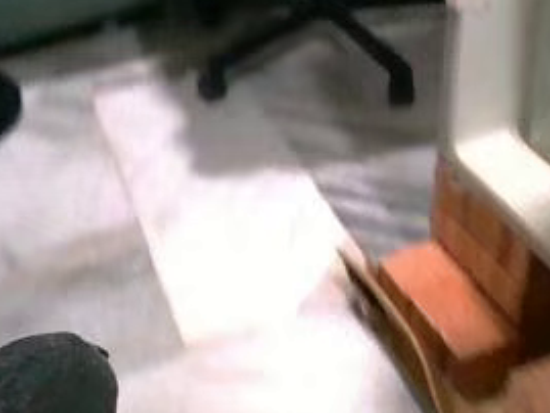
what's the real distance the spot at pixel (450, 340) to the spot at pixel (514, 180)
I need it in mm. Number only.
209
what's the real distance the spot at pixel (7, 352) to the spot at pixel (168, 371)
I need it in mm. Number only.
1036
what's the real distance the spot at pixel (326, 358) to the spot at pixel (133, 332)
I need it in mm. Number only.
275
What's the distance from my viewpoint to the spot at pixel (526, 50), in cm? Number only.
93
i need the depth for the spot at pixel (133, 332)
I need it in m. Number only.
1.16
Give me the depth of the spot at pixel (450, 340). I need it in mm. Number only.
997
